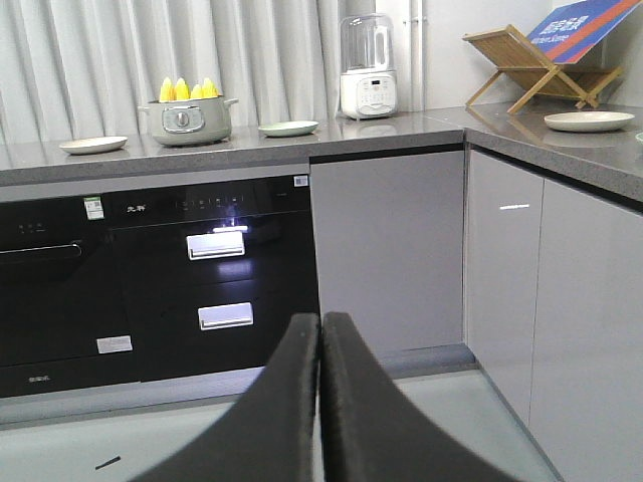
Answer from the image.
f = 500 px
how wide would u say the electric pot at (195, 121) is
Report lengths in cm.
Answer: 12.8 cm, roughly.
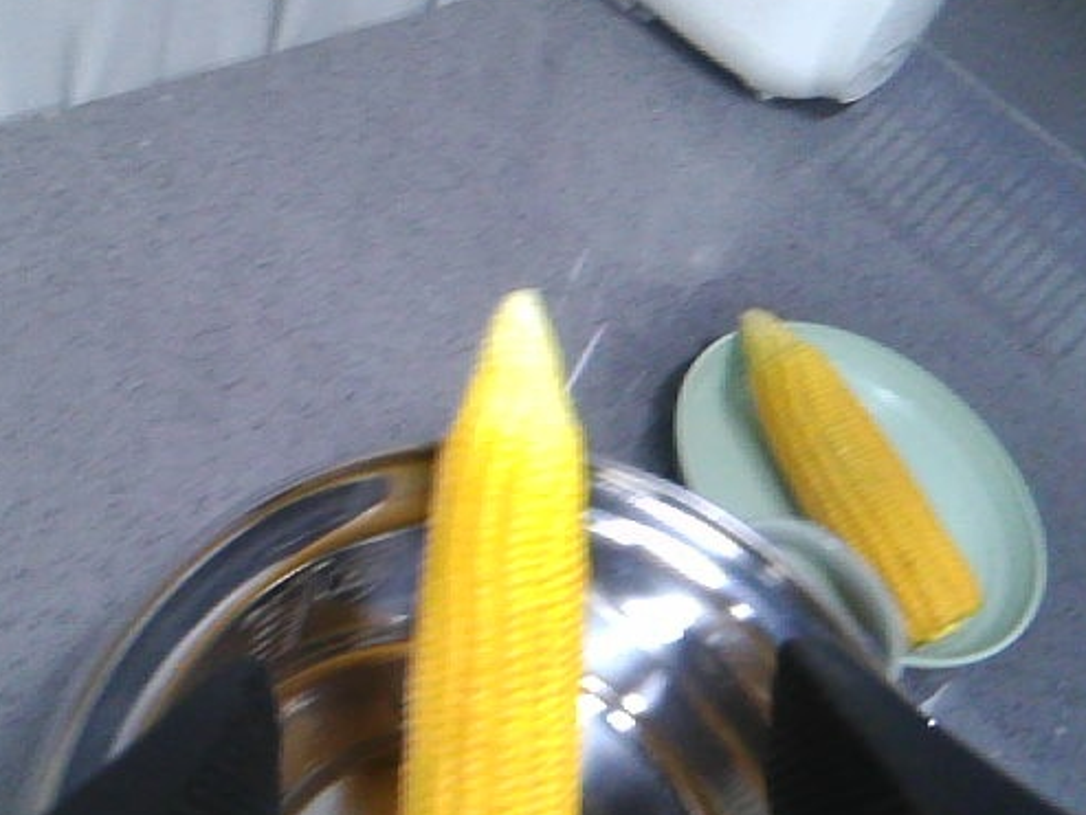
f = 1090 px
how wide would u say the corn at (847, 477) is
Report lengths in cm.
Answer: 5.0 cm, roughly.
